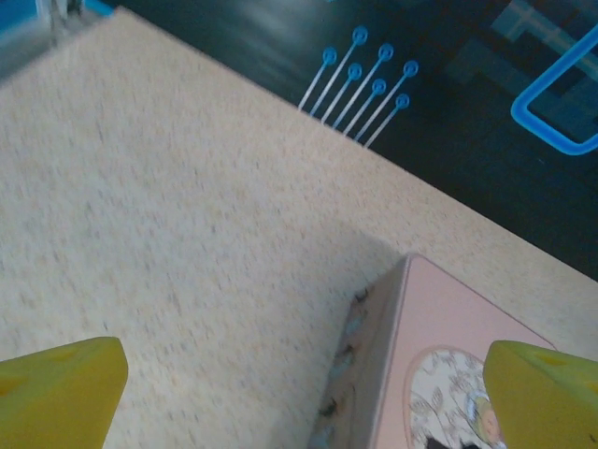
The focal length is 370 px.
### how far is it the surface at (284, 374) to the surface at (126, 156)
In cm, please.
24.2

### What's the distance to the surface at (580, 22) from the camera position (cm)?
37.6

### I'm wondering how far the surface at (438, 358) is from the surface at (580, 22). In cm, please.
37.9

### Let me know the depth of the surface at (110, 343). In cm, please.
8.8

